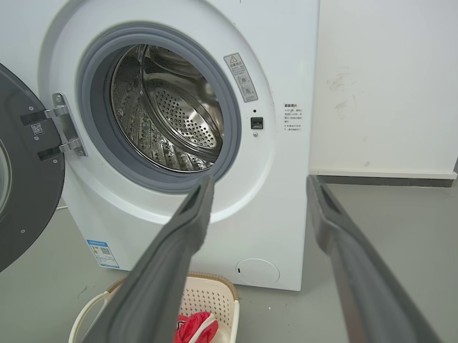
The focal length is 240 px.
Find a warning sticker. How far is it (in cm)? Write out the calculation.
Location: (233, 60)
Edge pixels: (231, 54), (252, 100)
Apparent size = √((252 - 231)² + (100 - 54)²) = 51 px
Physical size ≈ 8.2 cm
Depth = focal length · physical size / apparent size = 240 · 8.2 / 51 = 38.6 cm
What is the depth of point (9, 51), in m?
0.424
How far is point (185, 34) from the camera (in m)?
0.385
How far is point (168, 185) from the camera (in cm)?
54.2
